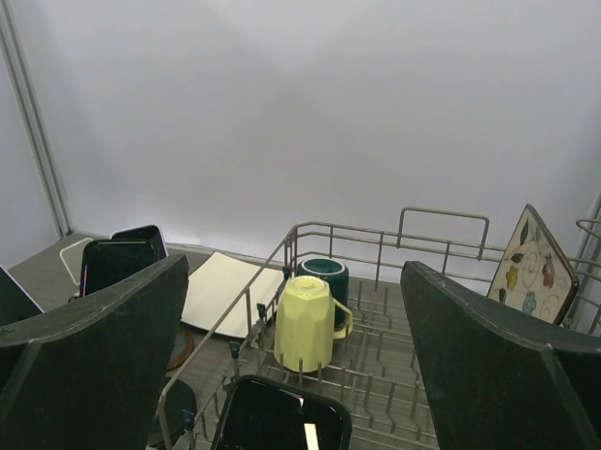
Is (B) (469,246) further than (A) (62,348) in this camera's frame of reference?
Yes

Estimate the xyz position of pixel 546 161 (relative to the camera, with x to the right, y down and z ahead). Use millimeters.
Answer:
(421, -109, 646)

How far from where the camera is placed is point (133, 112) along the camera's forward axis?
821 millimetres

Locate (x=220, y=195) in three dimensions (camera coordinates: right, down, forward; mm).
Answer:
(-179, -67, 855)

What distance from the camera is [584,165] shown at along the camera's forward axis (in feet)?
2.076

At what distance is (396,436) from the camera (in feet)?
1.469

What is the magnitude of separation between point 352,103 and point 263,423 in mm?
591

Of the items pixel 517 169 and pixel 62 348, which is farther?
pixel 517 169

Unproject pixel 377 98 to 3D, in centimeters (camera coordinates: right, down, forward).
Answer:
(13.6, -22.6, 67.5)

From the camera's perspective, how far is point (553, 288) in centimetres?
39.7

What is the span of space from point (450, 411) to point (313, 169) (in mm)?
685

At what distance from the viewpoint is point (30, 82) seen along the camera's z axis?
85.6 centimetres

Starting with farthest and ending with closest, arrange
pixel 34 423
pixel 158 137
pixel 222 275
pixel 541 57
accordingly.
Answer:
pixel 158 137 > pixel 222 275 > pixel 541 57 > pixel 34 423

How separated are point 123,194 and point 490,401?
980mm

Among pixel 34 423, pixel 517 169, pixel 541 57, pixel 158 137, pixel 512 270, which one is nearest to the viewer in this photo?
pixel 34 423

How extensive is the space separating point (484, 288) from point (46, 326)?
0.812 metres

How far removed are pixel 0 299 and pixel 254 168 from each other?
480 millimetres

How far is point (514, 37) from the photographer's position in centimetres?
58.2

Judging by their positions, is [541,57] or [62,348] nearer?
[62,348]

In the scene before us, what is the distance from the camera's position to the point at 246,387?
22.6 centimetres

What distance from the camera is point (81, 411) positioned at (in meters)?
0.079

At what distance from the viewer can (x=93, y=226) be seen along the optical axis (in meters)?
1.008

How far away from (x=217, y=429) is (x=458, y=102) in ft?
2.038
